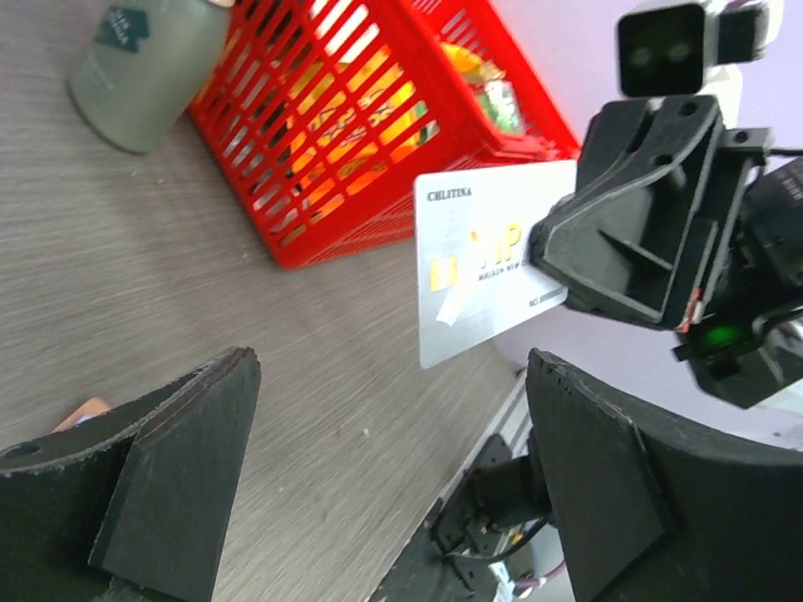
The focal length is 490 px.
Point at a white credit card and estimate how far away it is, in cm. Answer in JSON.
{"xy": [481, 289], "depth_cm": 15.3}
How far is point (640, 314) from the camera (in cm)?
19.9
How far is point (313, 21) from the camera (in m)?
0.359
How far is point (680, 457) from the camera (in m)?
0.070
